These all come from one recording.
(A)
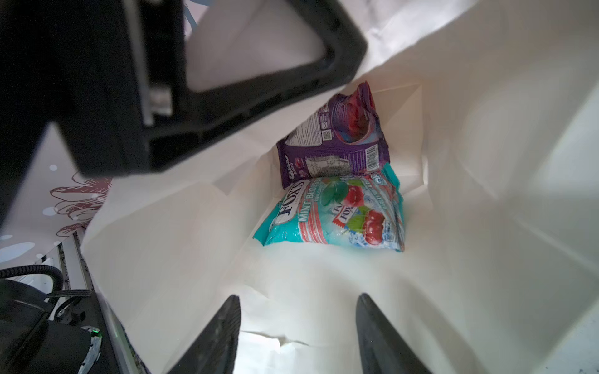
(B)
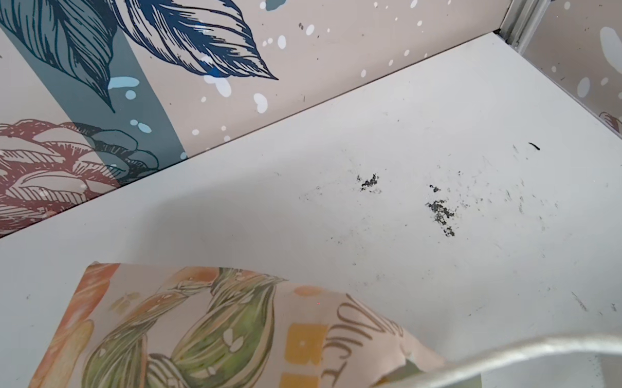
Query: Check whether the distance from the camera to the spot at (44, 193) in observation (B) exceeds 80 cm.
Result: no
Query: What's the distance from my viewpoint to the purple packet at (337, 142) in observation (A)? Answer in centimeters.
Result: 29.4 cm
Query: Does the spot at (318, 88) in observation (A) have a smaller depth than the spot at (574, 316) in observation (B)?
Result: yes
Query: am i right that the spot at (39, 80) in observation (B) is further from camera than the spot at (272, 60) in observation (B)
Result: no
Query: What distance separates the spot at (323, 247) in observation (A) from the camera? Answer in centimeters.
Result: 26.1 cm
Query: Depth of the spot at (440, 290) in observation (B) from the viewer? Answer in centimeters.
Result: 34.5 cm
